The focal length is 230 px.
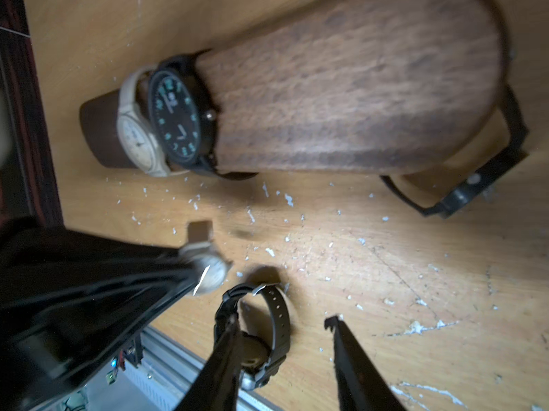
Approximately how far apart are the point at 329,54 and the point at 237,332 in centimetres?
9.7

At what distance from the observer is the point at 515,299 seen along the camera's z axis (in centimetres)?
11.3

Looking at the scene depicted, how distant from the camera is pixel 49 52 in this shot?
0.446 meters

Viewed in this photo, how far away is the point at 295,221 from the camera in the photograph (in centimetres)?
18.3

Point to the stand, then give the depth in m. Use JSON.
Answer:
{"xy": [357, 106], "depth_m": 0.069}

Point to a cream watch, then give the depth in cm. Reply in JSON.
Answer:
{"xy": [137, 138], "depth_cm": 13.1}

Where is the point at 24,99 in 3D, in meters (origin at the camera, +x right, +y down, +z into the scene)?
(-0.578, -0.230, 0.550)

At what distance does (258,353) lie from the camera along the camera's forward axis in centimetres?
20.3

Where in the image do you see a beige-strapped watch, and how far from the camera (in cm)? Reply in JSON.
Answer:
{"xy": [209, 271], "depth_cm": 13.9}

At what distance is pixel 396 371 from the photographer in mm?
152

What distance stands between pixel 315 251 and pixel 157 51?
261 millimetres

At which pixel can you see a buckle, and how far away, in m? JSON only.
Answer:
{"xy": [258, 289], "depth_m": 0.189}

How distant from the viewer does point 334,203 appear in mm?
162

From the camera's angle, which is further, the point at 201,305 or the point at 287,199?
the point at 201,305

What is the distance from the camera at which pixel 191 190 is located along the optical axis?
0.256m

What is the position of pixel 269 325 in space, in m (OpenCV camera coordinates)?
(-0.004, 0.105, 0.216)

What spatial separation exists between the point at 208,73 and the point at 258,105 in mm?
27

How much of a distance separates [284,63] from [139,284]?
0.122m

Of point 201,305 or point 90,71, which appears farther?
point 90,71

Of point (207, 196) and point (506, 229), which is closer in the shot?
point (506, 229)

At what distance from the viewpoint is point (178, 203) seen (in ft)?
0.897
